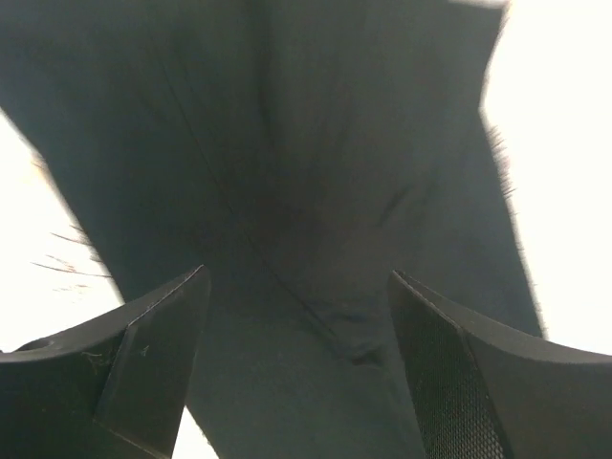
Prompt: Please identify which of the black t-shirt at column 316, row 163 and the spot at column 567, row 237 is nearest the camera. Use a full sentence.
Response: Of the two, the black t-shirt at column 316, row 163 and the spot at column 567, row 237, the one nearest the camera is the black t-shirt at column 316, row 163.

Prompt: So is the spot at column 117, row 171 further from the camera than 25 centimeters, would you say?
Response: No.

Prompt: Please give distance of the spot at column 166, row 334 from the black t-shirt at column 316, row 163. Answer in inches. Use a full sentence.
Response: The direct distance between the spot at column 166, row 334 and the black t-shirt at column 316, row 163 works out to 4.4 inches.

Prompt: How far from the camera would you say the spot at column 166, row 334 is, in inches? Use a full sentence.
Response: The distance between the lens and the spot at column 166, row 334 is 4.3 inches.

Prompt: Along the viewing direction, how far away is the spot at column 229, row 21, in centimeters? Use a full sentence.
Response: The spot at column 229, row 21 appears at a camera distance of 16.3 centimeters.

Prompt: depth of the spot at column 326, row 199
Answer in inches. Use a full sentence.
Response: The spot at column 326, row 199 appears at a camera distance of 7.6 inches.

